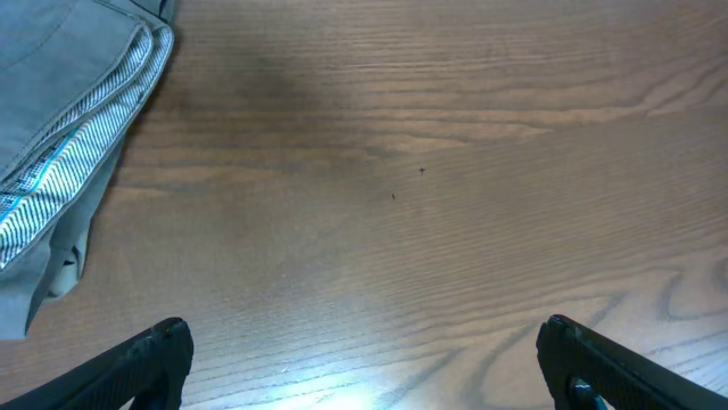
Q: How far off is point (x=489, y=322) from whoever took this picture? Give it in inches. Digits only.
A: 13.2
Q: Determine the distance from point (x=571, y=128) to point (x=391, y=362). Give it in inches. Digits only.
A: 12.1
Q: Give the depth of point (x=25, y=210) relative to the camera. Give it in inches. Digits only.
A: 8.1
Q: Which is more close to camera, point (x=217, y=284) or point (x=581, y=124)?
A: point (x=217, y=284)
